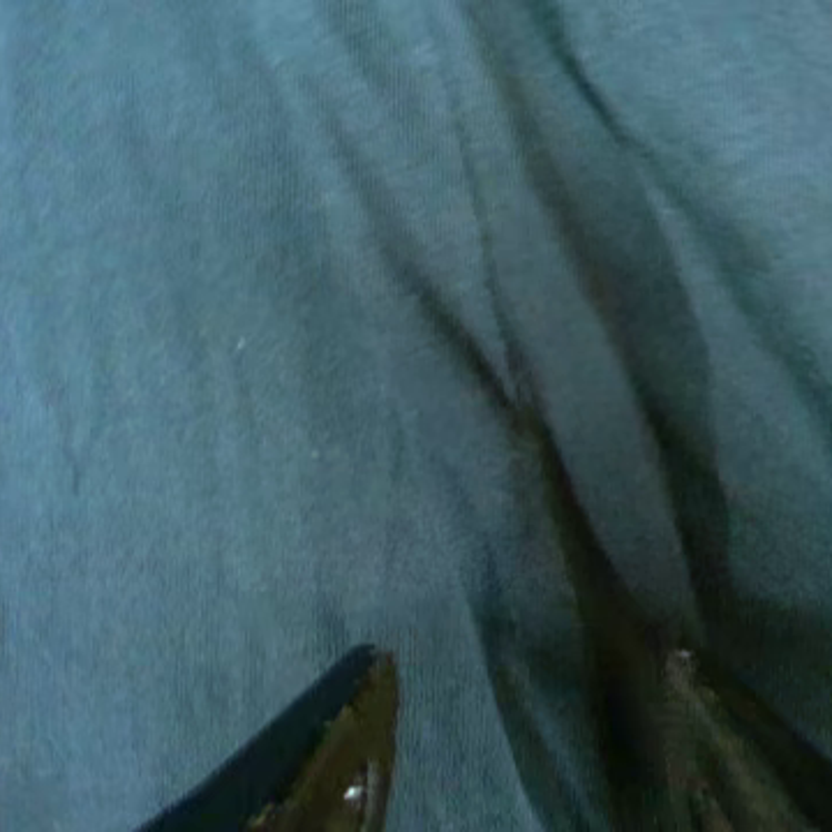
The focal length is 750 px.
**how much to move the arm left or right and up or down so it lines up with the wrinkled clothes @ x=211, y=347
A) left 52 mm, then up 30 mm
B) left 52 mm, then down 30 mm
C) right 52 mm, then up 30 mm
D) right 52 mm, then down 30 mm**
A)

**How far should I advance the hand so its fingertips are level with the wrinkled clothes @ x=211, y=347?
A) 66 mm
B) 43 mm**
B)

